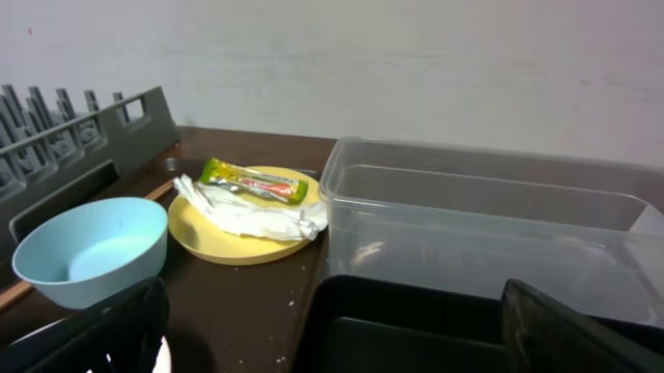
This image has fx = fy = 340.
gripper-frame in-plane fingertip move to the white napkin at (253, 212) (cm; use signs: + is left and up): 8.1, -10.4
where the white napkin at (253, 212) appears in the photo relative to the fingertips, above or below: above
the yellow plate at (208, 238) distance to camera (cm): 37.0
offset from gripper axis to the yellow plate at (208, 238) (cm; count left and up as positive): 13.5, -13.6
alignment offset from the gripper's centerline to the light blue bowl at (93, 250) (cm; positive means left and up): 24.4, -13.3
